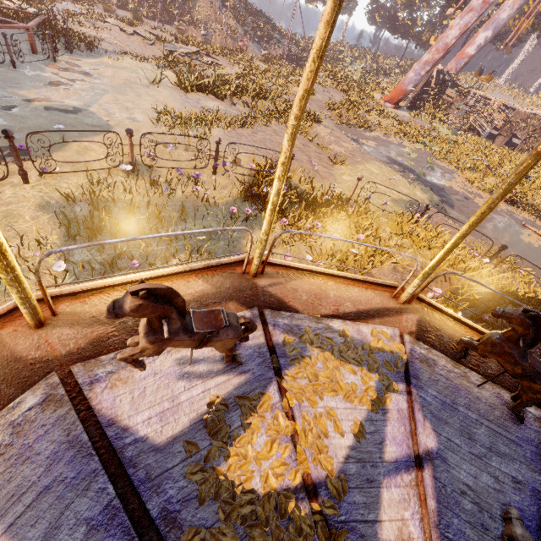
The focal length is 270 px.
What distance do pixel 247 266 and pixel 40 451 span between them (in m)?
2.21

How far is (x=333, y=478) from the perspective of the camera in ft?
6.41

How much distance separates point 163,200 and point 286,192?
315cm

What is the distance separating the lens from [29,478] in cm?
155

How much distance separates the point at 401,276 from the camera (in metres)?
5.66

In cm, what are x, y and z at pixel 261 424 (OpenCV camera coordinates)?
(-7, 119, 208)

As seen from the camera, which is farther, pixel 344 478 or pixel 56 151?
pixel 56 151

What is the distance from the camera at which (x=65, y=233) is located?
4715 millimetres

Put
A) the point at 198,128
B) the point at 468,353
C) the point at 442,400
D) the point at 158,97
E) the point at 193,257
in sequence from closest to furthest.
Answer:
1. the point at 442,400
2. the point at 468,353
3. the point at 193,257
4. the point at 198,128
5. the point at 158,97

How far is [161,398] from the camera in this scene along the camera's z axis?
2035 millimetres

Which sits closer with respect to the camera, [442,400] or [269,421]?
[269,421]

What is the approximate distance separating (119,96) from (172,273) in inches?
404

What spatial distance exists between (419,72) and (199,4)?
24.9 m

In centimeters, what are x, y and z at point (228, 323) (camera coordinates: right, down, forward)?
(-30, 37, 192)

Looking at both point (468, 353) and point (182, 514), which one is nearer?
point (182, 514)

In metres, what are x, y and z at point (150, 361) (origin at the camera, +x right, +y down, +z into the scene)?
(-0.98, 0.74, 2.19)

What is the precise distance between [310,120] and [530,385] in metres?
14.2

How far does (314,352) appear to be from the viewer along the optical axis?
2672 mm

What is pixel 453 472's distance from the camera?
222 centimetres

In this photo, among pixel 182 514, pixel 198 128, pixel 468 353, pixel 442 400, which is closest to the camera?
pixel 182 514

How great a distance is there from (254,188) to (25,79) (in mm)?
8765

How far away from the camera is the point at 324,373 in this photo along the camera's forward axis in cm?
253

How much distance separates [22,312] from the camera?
1.94m
